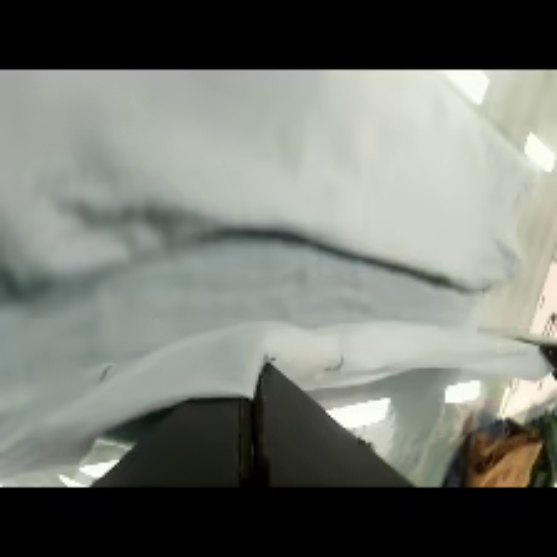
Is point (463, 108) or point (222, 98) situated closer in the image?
point (222, 98)

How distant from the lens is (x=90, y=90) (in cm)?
22.5

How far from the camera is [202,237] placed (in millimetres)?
294

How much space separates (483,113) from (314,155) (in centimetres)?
24.6

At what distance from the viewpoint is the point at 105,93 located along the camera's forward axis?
0.230 meters

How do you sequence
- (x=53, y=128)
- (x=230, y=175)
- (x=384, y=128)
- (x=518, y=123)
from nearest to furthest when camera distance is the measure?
(x=53, y=128), (x=230, y=175), (x=384, y=128), (x=518, y=123)

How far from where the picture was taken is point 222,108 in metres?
0.279

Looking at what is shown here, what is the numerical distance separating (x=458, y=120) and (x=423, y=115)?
0.063m

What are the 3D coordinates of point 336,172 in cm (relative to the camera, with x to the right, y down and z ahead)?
(4.8, -7.1, 37.0)

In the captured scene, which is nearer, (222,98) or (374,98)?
(222,98)

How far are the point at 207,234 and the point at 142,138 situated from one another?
0.063 m

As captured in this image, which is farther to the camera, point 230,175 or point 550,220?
point 550,220

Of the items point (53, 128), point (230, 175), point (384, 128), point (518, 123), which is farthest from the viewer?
point (518, 123)

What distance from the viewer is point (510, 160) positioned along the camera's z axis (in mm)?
601

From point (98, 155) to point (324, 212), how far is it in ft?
0.559

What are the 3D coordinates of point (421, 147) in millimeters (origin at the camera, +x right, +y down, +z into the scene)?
(120, -104, 444)

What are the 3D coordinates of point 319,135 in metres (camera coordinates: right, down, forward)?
(0.035, -0.088, 0.345)

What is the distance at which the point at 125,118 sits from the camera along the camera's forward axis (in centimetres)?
24.0

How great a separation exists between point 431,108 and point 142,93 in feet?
0.867

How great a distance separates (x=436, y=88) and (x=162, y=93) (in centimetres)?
25.6

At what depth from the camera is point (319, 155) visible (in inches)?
13.81

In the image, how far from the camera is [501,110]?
0.548 m

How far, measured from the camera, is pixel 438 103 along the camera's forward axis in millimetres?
442
